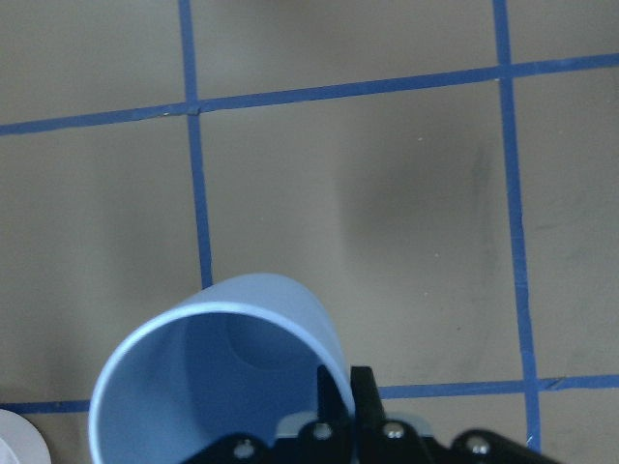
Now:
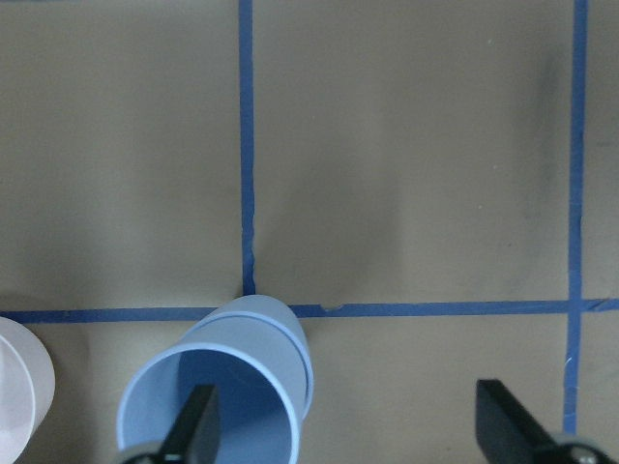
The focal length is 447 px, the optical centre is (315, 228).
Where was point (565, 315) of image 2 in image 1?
[522, 395]
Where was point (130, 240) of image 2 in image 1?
[109, 337]
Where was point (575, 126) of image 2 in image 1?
[514, 210]
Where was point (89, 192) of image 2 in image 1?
[73, 296]
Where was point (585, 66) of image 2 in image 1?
[519, 152]
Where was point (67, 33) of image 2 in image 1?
[48, 158]
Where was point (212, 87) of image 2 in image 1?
[173, 197]
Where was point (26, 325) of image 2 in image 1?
[25, 415]
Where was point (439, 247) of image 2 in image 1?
[390, 333]
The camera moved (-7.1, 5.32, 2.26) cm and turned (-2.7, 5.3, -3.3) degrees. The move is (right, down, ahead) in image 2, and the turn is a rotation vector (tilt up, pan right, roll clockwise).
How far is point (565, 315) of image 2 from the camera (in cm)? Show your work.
Match in image 1: (522, 395)
Lens distortion: small
With the camera's turn undone = (522, 395) rotated by (2.7, -5.3, 3.3) degrees = (462, 376)
Disparity in x = 462 - 565 = -103 px
Pixels from centre = 462 - 315 = 147 px
Depth = (focal length * move right - pixels from centre * move ahead) / disparity = (447 * (-7.1) - 147 * 2.26) / (-103) = (-3173.7 - 332.22) / (-103) = -3505.92 / (-103) = 34.0 cm
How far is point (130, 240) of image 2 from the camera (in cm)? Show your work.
Match in image 1: (109, 337)
Lens distortion: small
With the camera's turn undone = (109, 337) rotated by (2.7, -5.3, 3.3) degrees = (53, 306)
Disparity in x = 53 - 130 = -77 px
Pixels from centre = 53 - 315 = -262 px
Depth = (focal length * move right - pixels from centre * move ahead) / disparity = (447 * (-7.1) - (-262) * 2.26) / (-77) = (-3173.7 - (-592.12)) / (-77) = -2581.58 / (-77) = 33.5 cm
